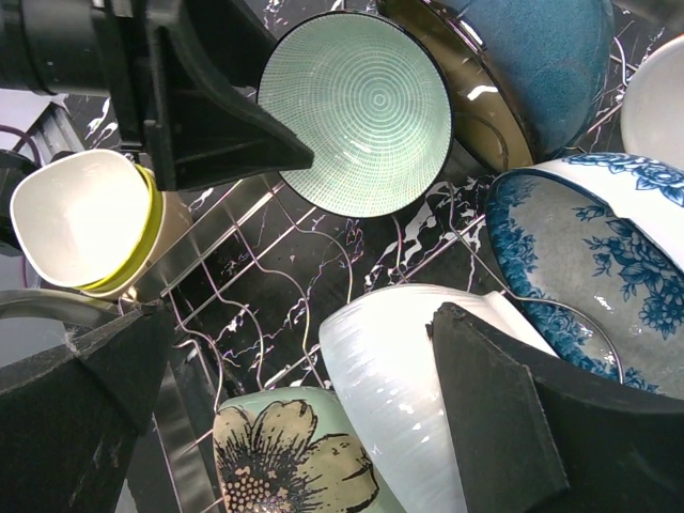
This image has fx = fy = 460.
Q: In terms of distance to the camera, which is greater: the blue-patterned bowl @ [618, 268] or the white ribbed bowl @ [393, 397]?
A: the blue-patterned bowl
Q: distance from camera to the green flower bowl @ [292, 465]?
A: about 6.4 inches
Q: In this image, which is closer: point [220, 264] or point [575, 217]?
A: point [575, 217]
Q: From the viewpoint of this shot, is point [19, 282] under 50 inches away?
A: yes
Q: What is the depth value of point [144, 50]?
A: about 7.6 inches
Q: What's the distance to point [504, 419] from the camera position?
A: about 3.7 inches
